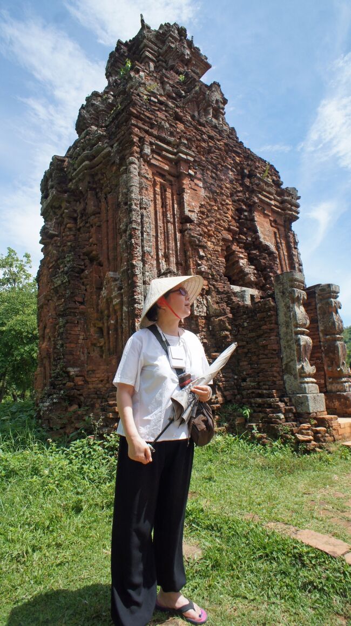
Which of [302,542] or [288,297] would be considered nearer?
[302,542]

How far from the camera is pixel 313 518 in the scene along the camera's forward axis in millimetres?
3309

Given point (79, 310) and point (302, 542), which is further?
point (79, 310)

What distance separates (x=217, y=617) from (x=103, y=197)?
23.8 ft

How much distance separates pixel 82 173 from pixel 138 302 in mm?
3903

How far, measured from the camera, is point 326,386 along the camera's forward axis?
7215 millimetres

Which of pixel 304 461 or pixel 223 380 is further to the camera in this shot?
pixel 223 380

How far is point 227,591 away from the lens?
2.36m

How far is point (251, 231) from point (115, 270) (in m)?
4.05

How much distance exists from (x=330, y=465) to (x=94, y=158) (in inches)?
289

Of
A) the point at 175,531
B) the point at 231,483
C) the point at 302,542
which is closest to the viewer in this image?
the point at 175,531

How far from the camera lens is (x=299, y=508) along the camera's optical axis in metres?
3.51

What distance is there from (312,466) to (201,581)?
307 centimetres

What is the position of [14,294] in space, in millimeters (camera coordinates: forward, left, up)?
(17875, 8008, 912)

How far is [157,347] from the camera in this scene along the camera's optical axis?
2.25 metres

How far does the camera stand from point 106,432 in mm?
5805

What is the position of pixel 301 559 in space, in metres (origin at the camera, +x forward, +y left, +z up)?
(2.55, -0.89, -1.75)

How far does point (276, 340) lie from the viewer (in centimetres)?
660

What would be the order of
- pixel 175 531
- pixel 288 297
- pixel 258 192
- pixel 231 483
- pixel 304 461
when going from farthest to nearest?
pixel 258 192
pixel 288 297
pixel 304 461
pixel 231 483
pixel 175 531

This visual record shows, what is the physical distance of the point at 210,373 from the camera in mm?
2240

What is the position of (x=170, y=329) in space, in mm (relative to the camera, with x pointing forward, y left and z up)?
(2420, 35, -113)

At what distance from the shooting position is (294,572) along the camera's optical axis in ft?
8.04

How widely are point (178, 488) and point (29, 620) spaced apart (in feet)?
3.95
